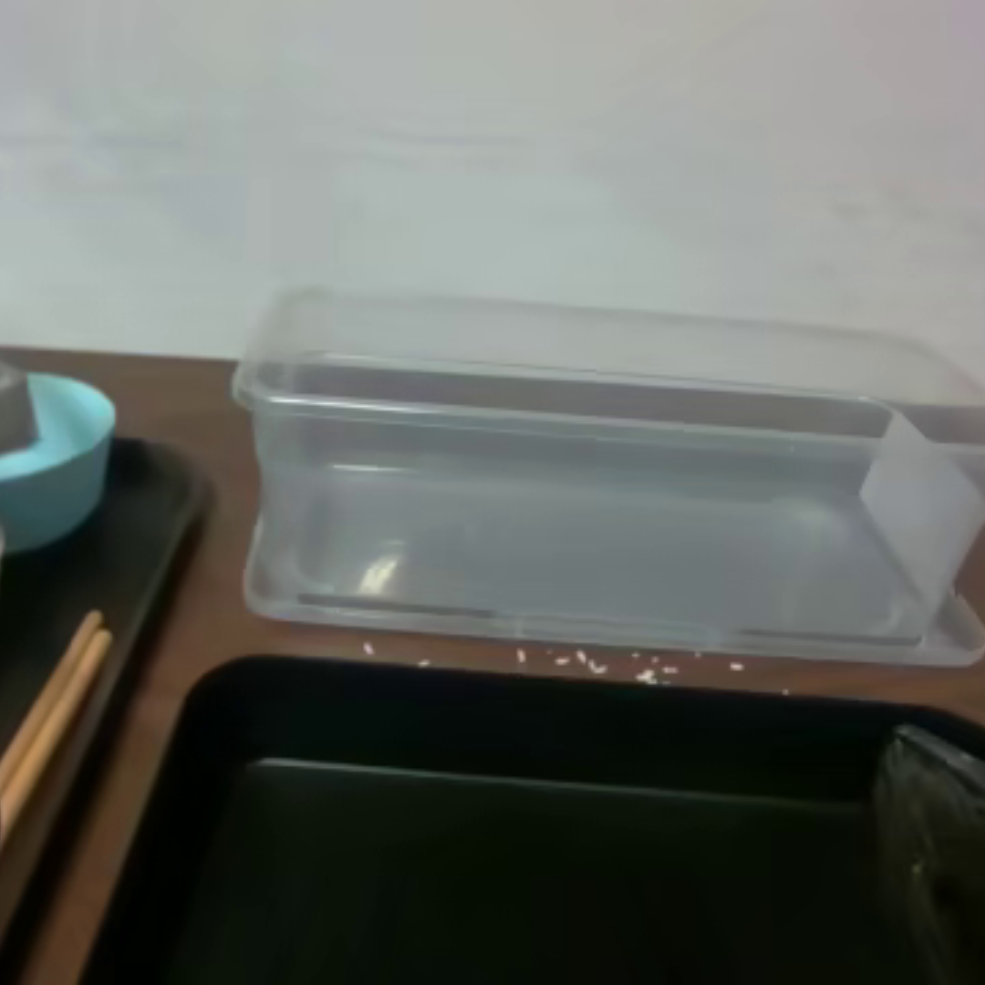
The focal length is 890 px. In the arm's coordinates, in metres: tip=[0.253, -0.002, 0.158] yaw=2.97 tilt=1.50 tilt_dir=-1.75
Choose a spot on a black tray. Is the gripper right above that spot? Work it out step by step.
Black tray: at (425, 824)
Spot straight below the gripper: below the image
Offset right in the image ~ 0.010 m
Offset up in the image ~ 0.138 m
Image right, in the arm's axes = (cos(yaw), sin(yaw)) = (cos(2.97), sin(2.97)) = (-0.985, 0.171)
Image up, in the arm's axes = (-sin(yaw), cos(yaw)) = (-0.171, -0.985)
Move = offset right * image right + offset up * image up = 0.010 * (-0.985, 0.171) + 0.138 * (-0.171, -0.985) = (-0.033, -0.134) m
Goal = tip + move = (0.253, -0.002) + (-0.033, -0.134) = (0.220, -0.136) m
Length of the move = sqrt((-0.033)**2 + (-0.134)**2) = 0.138 m
Lined up (within 0.02 m)? 0.138 >= 0.02, so no
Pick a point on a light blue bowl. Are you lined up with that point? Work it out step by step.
Light blue bowl: at (34, 488)
Spot straight below the gripper: below the image
Offset right in the image ~ -0.160 m
Offset up in the image ~ 0.266 m
Image right, in the arm's axes = (cos(yaw), sin(yaw)) = (cos(2.97), sin(2.97)) = (-0.985, 0.171)
Image up, in the arm's axes = (-sin(yaw), cos(yaw)) = (-0.171, -0.985)
Move = offset right * image right + offset up * image up = -0.160 * (-0.985, 0.171) + 0.266 * (-0.171, -0.985) = (0.112, -0.289) m
Goal = tip + move = (0.253, -0.002) + (0.112, -0.289) = (0.365, -0.291) m
Length of the move = sqrt(0.112**2 + (-0.289)**2) = 0.310 m
Lined up (within 0.02 m)? 0.310 >= 0.02, so no
